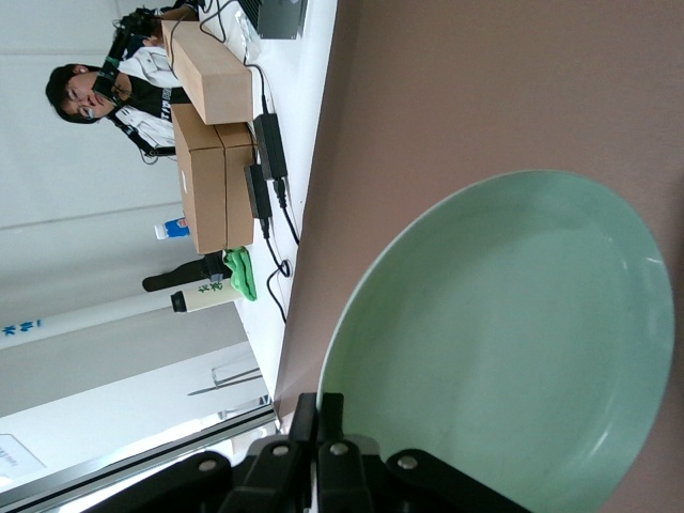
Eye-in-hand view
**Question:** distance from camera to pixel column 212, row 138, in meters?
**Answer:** Around 0.81 m

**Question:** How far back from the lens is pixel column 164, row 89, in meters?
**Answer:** Around 1.62 m

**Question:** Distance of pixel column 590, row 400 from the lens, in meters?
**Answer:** Around 0.19 m

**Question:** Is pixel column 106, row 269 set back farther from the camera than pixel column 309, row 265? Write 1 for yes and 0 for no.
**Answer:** 1

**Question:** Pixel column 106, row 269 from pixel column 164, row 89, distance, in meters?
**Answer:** Around 1.43 m

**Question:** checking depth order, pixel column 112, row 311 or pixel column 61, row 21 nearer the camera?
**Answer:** Pixel column 61, row 21

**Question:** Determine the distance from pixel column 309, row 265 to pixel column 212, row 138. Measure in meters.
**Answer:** Around 0.35 m

